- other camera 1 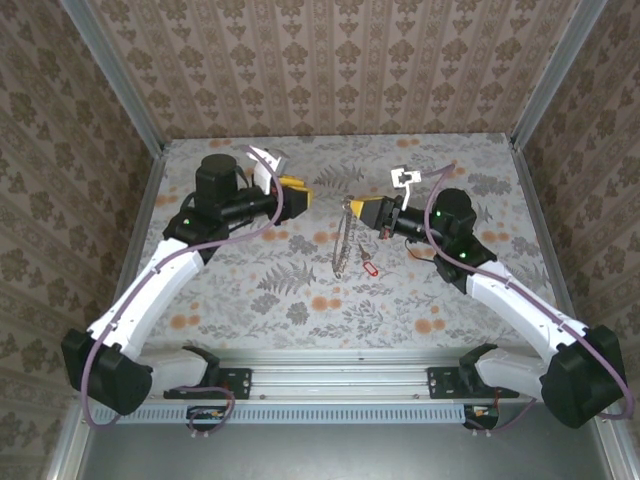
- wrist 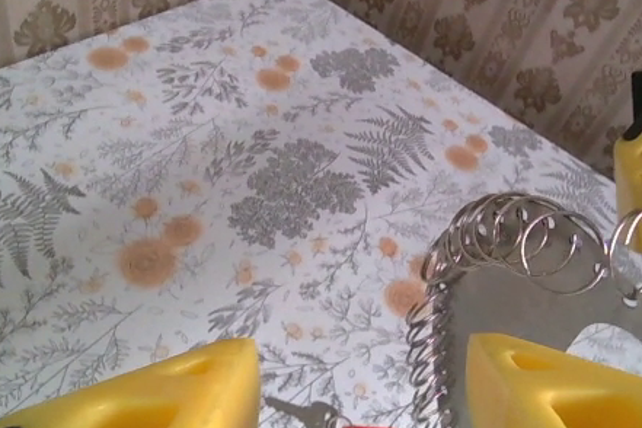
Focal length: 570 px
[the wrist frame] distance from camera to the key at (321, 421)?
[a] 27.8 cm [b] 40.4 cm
[b] 40.4 cm

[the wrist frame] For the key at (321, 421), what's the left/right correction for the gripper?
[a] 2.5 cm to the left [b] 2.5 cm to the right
[a] 2.5 cm to the left

